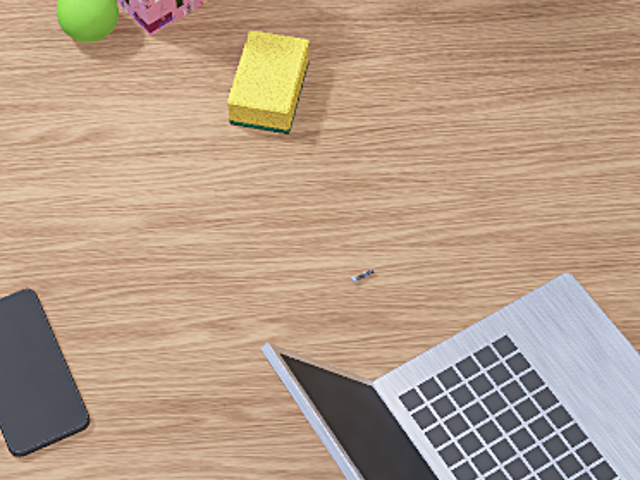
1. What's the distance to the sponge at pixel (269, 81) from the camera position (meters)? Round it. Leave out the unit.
1.31
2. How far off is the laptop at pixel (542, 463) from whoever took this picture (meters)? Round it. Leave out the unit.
1.13
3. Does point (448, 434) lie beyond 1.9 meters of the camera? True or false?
false
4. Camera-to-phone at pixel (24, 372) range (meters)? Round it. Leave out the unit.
1.18
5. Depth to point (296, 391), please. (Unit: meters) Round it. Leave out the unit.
0.99
